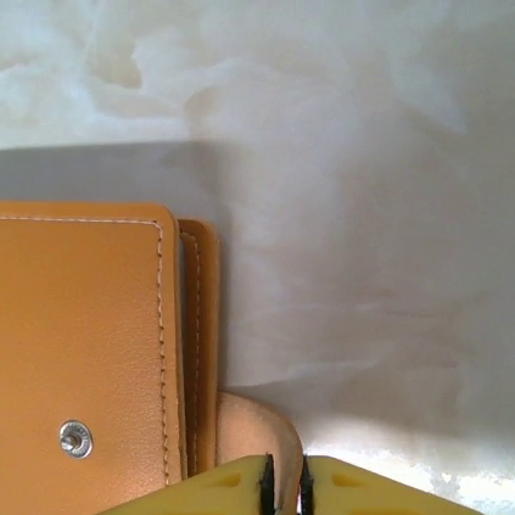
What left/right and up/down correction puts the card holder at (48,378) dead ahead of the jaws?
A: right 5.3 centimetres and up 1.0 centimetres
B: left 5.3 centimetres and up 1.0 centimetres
B
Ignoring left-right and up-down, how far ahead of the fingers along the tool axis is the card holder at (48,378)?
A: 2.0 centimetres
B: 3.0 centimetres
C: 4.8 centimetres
A
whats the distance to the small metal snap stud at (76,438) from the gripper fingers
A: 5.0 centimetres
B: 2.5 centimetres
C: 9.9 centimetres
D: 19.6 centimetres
A
